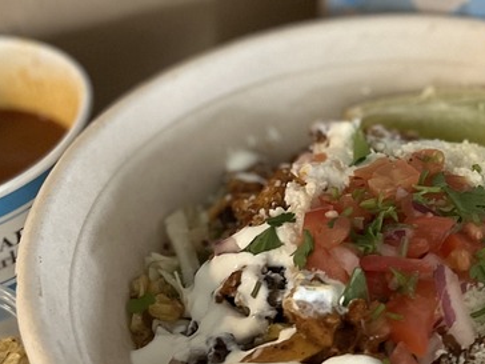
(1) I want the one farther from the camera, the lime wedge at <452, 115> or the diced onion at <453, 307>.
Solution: The lime wedge
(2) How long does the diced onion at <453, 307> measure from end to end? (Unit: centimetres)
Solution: 1.9 cm
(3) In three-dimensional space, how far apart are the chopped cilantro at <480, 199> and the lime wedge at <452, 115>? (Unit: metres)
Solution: 0.052 m
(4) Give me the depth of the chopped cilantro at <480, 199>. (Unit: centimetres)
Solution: 32.7 cm
